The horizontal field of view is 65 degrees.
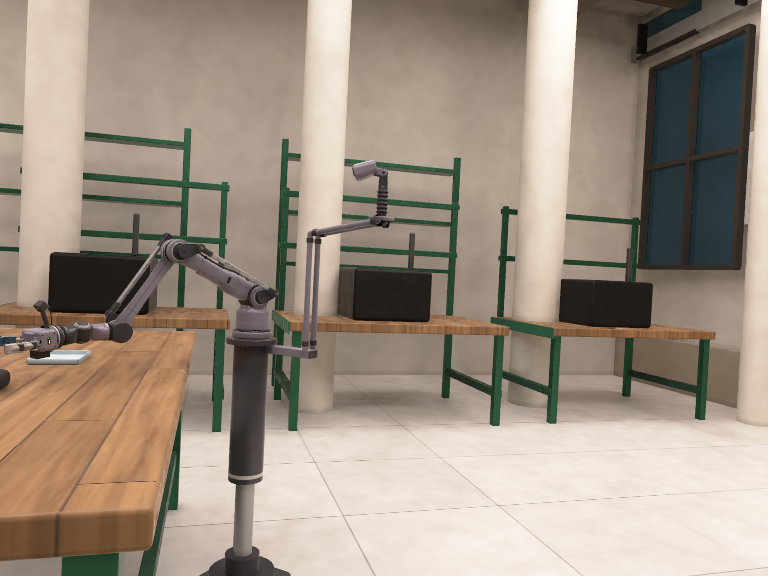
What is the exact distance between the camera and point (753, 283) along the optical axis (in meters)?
5.178

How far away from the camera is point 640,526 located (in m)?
2.859

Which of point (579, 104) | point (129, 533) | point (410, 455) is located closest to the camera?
point (129, 533)

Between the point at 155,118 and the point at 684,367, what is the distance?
241.85 inches

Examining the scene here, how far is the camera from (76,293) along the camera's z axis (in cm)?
396.8

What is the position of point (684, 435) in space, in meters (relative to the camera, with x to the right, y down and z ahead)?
(2.338, 1.148, 4.683)

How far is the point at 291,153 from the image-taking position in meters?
5.828

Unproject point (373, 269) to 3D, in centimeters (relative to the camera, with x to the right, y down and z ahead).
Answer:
(-7.9, -13.9, 453.1)

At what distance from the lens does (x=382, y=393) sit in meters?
5.760

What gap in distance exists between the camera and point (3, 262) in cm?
573.7

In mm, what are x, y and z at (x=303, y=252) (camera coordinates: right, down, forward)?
(-643, -284, 4809)

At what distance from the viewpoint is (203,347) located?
246.83 inches

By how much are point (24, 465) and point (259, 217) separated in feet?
18.435

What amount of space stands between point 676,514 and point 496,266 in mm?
4361

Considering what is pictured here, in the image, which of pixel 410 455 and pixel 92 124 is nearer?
pixel 410 455

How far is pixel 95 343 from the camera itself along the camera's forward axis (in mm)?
2290

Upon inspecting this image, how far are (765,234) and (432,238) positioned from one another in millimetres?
3240

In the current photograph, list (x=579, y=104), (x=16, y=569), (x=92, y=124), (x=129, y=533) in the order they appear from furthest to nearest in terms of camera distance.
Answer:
(x=579, y=104)
(x=92, y=124)
(x=16, y=569)
(x=129, y=533)

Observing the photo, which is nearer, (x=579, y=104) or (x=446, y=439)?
(x=446, y=439)

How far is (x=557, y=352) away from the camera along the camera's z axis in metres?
4.843

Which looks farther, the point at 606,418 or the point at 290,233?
the point at 290,233

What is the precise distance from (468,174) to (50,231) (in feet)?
14.511

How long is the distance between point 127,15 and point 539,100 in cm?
410.4
